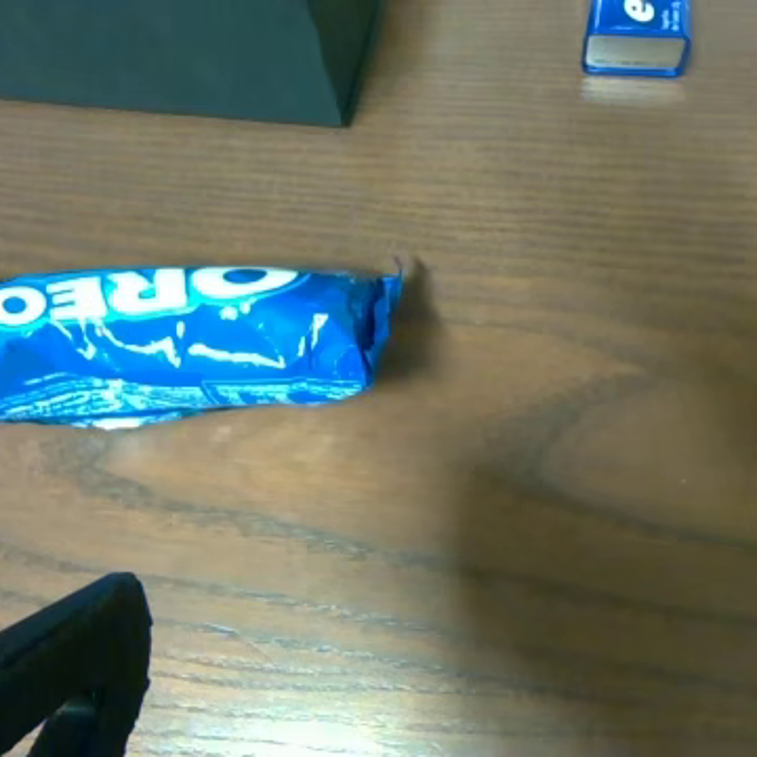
I need the approach-axis distance from the fingertips to the blue snack packet seen at (118, 348).
Answer: 3.8 inches.
what sideways move puts the gripper in line with the small blue packet seen at (636, 45)?
Answer: Right by 2.4 inches.
teleop check: sideways distance from claw to the blue snack packet seen at (118, 348)?
Answer: Left by 3.7 inches.
How far does the hand need to go straight ahead to be even with the small blue packet seen at (636, 45)?
Answer: 8.2 inches.
